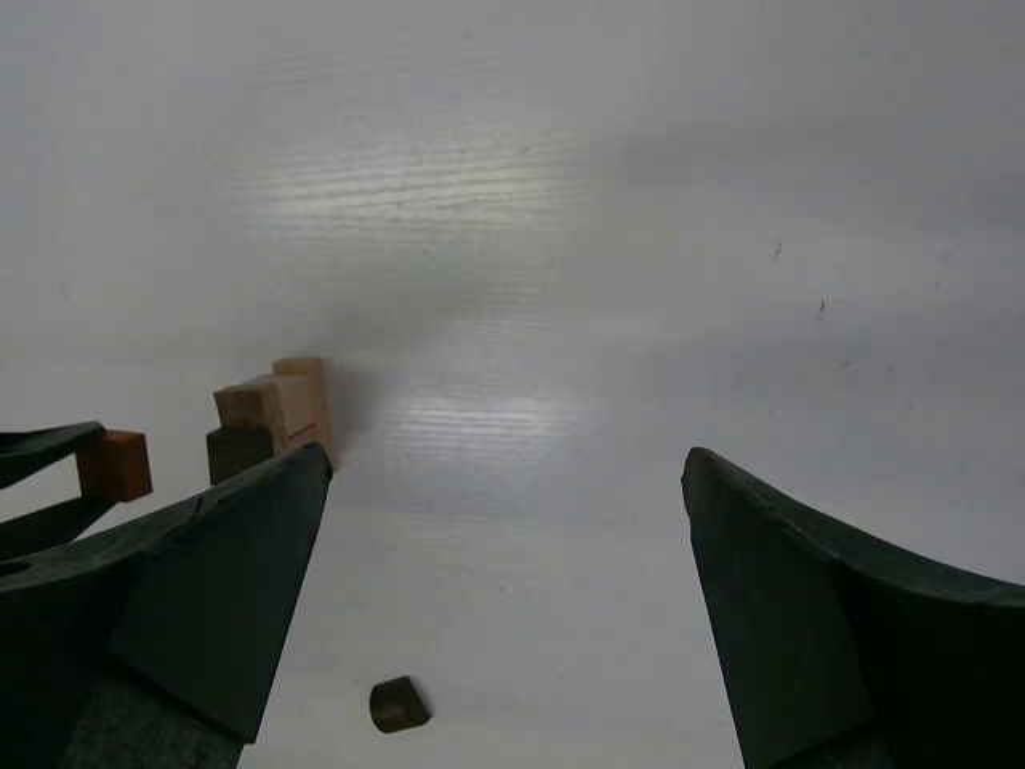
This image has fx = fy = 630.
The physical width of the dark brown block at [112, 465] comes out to three centimetres.
